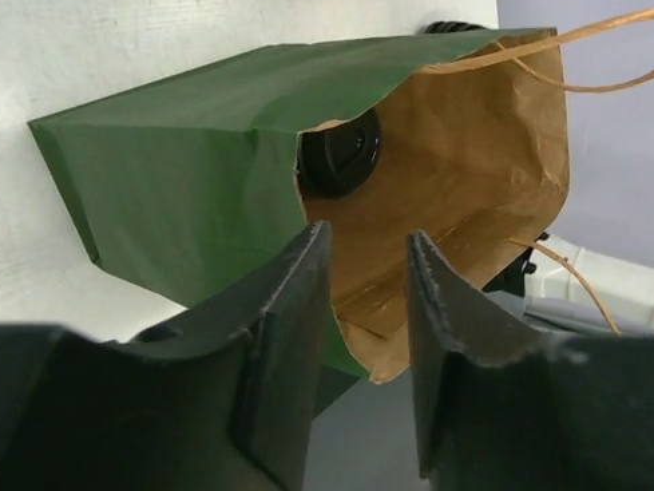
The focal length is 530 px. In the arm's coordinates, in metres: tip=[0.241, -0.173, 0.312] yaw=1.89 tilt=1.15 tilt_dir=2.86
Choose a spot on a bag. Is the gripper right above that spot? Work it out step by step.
Bag: at (174, 167)
Spot straight below the gripper: (19, 190)
Offset right in the picture ~ 0.004 m
Offset up in the picture ~ 0.018 m
Picture right, in the arm's axes = (cos(yaw), sin(yaw)) = (cos(1.89), sin(1.89)) = (-0.314, 0.949)
Picture up, in the arm's axes = (-sin(yaw), cos(yaw)) = (-0.949, -0.314)
Move = offset right * picture right + offset up * picture up = 0.004 * (-0.314, 0.949) + 0.018 * (-0.949, -0.314) = (-0.018, -0.002) m
Target = tip + move = (0.241, -0.173) + (-0.018, -0.002) = (0.223, -0.175) m
Distance to move = sqrt((-0.018)**2 + (-0.002)**2) = 0.018 m
Lined up (within 0.02 m)? 0.018 < 0.02, so yes
